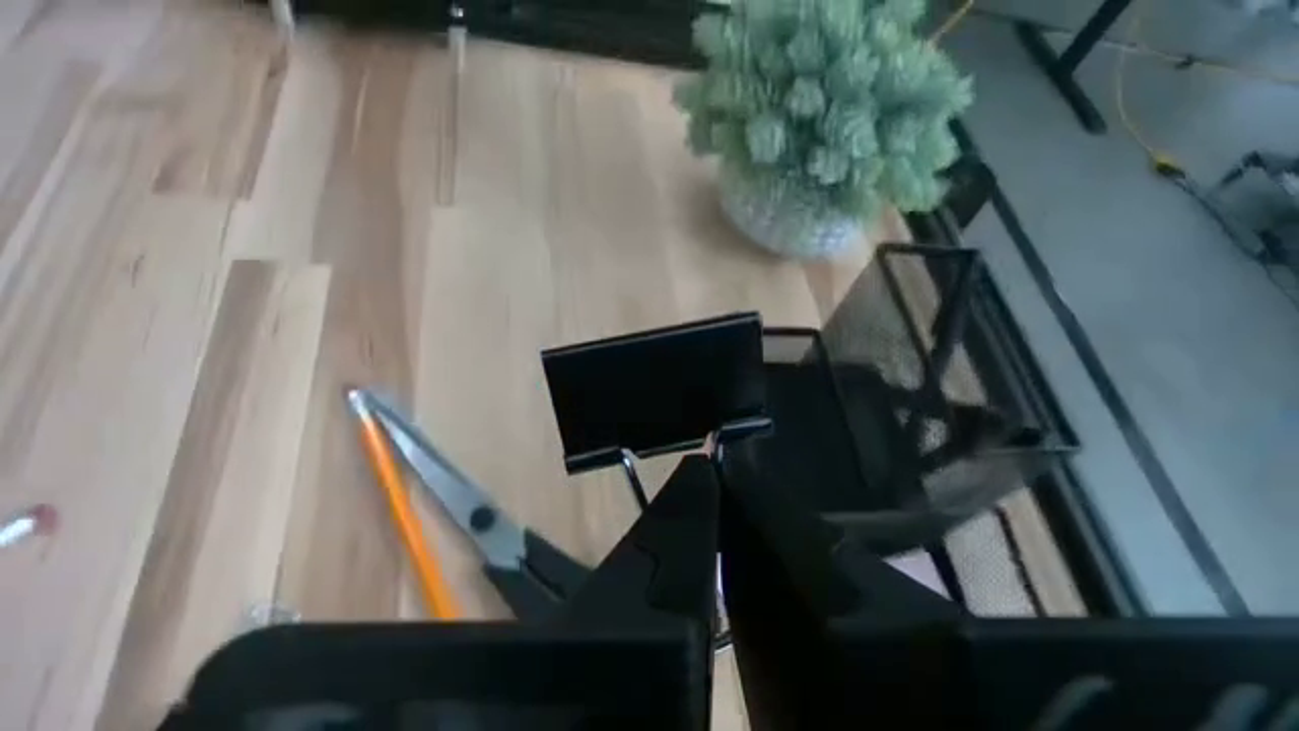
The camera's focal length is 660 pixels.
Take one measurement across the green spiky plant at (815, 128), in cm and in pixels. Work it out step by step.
Actual size ≈ 13.8 cm
Edge pixels: (687, 128), (948, 128)
Size in the image = 948 - 687 = 261 px
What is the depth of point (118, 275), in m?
0.29
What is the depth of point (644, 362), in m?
0.11
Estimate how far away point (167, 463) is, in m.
0.25
